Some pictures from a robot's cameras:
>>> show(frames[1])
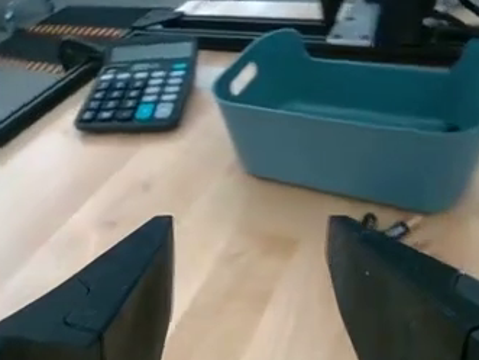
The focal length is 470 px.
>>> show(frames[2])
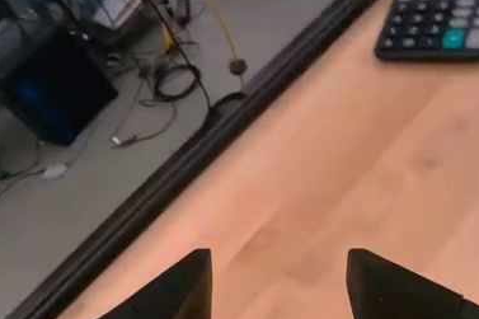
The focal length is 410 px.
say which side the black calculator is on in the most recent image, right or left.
right
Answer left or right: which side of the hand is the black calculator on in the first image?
left
